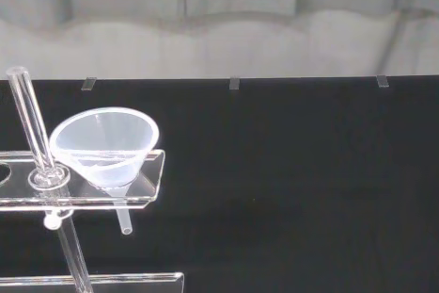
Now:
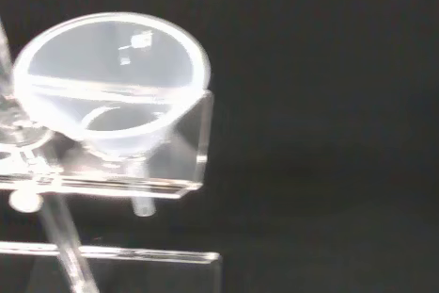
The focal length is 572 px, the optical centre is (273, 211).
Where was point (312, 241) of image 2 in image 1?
[249, 262]
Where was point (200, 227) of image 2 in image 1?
[169, 258]
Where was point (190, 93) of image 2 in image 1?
[147, 146]
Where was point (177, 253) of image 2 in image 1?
[153, 275]
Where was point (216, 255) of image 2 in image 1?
[180, 274]
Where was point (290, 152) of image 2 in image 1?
[235, 206]
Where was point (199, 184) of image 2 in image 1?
[156, 199]
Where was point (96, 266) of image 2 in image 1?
[94, 287]
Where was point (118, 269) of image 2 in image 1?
[111, 288]
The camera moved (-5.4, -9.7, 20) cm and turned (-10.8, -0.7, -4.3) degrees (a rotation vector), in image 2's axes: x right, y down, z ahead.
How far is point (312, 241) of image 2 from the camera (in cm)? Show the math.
Match in image 1: (249, 262)
Lens distortion: small
Without the rotation = (249, 262) rotated by (10.8, 0.7, 4.3) degrees = (256, 152)
Disparity in y = 152 - 241 = -89 px
Pixels from centre = 152 - 211 = -59 px
Depth = (focal length * move down - pixels from centre * move ahead) / disparity = (572 * (-9.7) - (-59) * 20) / (-89) = (-5548.4 - (-1180)) / (-89) = -4368.4 / (-89) = 49.1 cm
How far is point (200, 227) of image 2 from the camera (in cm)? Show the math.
Match in image 1: (169, 258)
Lens distortion: small
Without the rotation = (169, 258) rotated by (10.8, 0.7, 4.3) degrees = (177, 142)
Disparity in y = 142 - 227 = -85 px
Pixels from centre = 142 - 211 = -69 px
Depth = (focal length * move down - pixels from centre * move ahead) / disparity = (572 * (-9.7) - (-69) * 20) / (-85) = (-5548.4 - (-1380)) / (-85) = -4168.4 / (-85) = 49.0 cm
